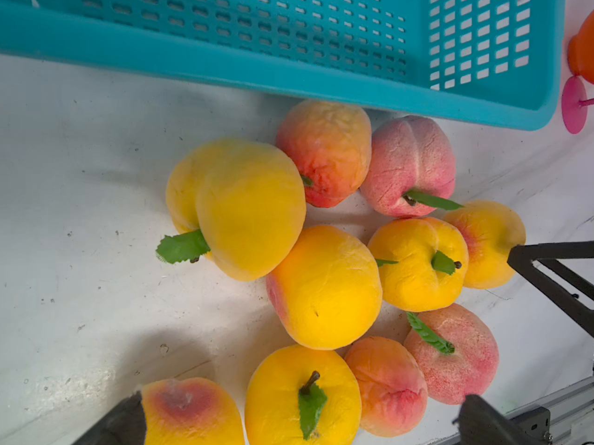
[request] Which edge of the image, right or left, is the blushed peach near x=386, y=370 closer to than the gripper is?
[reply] right
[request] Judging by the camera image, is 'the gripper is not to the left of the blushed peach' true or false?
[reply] false
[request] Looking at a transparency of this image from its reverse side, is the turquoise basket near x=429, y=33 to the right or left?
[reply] left
